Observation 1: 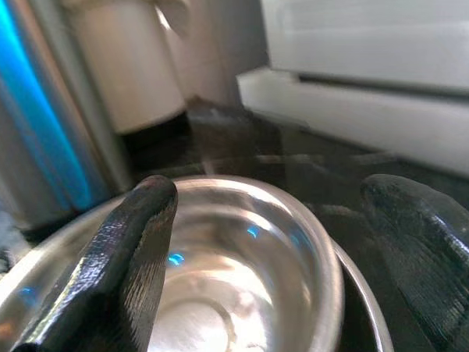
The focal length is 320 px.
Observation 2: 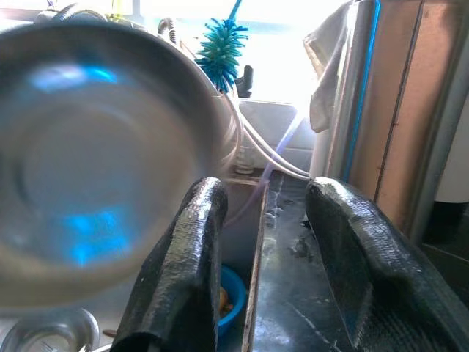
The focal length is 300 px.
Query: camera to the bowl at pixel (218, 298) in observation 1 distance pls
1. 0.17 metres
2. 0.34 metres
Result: 1.
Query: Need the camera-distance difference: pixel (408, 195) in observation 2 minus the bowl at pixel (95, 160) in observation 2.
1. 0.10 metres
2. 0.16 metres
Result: 1.
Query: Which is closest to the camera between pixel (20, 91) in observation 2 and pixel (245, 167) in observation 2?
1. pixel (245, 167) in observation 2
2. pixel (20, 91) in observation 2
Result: 2.
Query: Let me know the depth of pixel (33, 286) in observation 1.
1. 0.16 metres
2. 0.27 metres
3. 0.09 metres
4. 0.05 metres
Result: 1.
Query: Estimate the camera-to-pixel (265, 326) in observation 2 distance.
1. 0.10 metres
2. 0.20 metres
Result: 2.
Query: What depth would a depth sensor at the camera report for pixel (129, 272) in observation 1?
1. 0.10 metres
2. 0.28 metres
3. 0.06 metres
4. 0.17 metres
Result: 3.
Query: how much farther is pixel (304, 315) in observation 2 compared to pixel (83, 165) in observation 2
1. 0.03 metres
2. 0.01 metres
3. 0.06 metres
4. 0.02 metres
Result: 1.
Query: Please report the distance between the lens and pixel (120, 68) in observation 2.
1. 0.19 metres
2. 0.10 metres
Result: 1.
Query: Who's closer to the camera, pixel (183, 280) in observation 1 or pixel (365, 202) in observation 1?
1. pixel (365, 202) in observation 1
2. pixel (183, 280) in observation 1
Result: 1.
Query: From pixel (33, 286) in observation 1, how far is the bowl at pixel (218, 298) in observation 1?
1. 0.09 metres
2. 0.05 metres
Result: 1.
